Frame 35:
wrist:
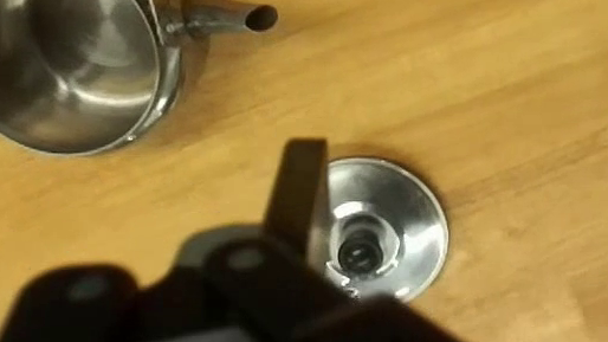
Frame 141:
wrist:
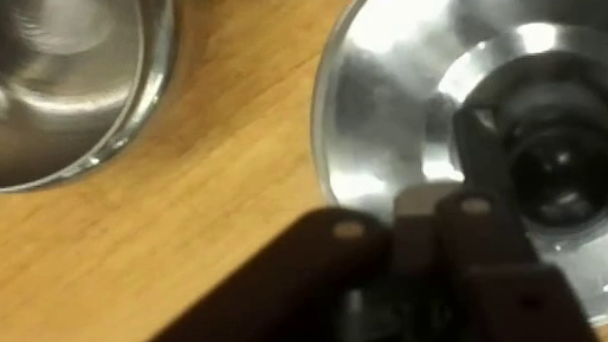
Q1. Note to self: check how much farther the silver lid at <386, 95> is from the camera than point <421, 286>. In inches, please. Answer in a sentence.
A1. The additional distance from the camera to the silver lid at <386, 95>, beyond point <421, 286>, is 2.3 inches.

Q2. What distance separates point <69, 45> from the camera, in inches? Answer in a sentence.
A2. The range from the camera to point <69, 45> is 12.5 inches.

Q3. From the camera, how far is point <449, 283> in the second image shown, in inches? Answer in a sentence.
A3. Seen from the camera, point <449, 283> in the second image shown lies at a depth of 4.3 inches.

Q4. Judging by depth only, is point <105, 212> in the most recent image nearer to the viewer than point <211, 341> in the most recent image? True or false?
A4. False

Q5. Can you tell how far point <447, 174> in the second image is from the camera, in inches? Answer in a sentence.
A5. The depth at point <447, 174> in the second image is 7.1 inches.

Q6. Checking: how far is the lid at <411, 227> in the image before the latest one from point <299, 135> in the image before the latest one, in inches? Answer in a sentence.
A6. The real-world distance between the lid at <411, 227> in the image before the latest one and point <299, 135> in the image before the latest one is approximately 3.1 inches.

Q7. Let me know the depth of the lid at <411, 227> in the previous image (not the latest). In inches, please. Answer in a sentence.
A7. The depth of the lid at <411, 227> in the previous image (not the latest) is 19.1 inches.

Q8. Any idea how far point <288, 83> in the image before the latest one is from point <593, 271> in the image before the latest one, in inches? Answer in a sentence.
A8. Taking depth into account, point <288, 83> in the image before the latest one and point <593, 271> in the image before the latest one are 8.1 inches apart.

